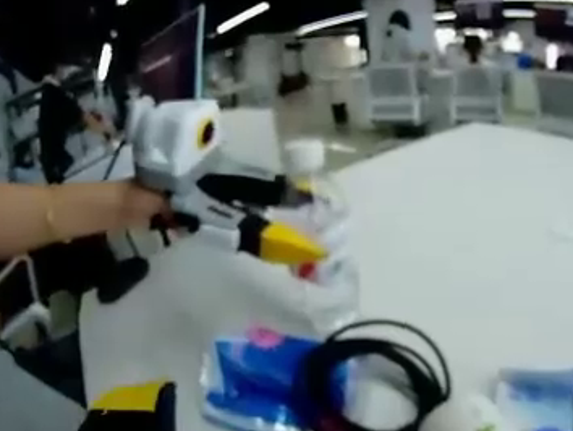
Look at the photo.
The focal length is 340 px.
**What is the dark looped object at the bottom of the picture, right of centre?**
A coiled black cable

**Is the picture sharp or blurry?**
The picture is blurry, with soft edges throughout.

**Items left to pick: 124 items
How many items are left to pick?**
There are 124 items left to pick.

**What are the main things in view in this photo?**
A hand holding a gripper device, a bottle with a white cap, blue packets, a coiled black cable and white tables are in view.

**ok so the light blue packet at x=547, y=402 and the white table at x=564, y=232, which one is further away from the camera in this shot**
white table

